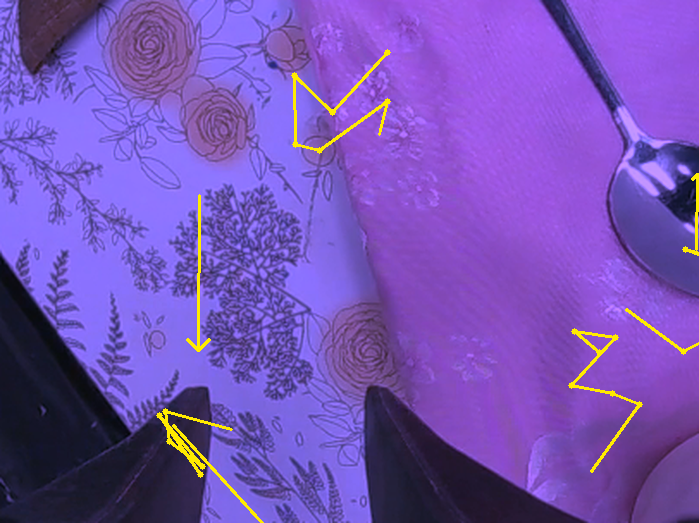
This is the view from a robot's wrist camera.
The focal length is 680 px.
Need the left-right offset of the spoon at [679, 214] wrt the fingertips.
right 11.6 cm
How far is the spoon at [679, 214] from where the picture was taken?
about 19.9 cm
